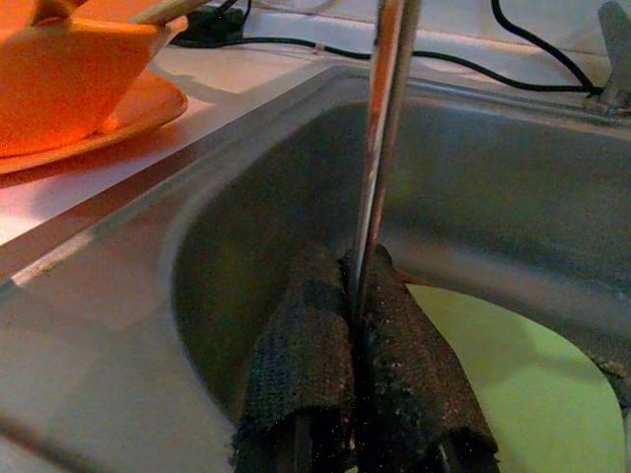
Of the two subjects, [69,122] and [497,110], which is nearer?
[69,122]

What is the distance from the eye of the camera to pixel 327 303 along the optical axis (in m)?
0.071

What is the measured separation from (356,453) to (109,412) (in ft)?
0.210

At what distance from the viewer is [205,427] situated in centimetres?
9.5

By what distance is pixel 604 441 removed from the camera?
260 mm

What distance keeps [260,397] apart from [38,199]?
15.9 cm

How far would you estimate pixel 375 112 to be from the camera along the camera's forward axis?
2.47 inches

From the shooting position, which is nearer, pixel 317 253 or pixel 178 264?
pixel 317 253

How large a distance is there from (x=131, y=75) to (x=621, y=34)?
342mm

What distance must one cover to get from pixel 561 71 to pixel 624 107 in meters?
0.070

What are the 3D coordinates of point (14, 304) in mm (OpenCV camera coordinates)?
(-91, 22, 117)

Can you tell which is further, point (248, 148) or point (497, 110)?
point (497, 110)

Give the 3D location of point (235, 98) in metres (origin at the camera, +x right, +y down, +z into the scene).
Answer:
(-0.063, -0.103, 0.304)

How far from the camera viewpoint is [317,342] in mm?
63

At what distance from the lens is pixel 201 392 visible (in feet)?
0.349

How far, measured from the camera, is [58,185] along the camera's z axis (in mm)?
176

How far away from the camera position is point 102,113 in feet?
0.589
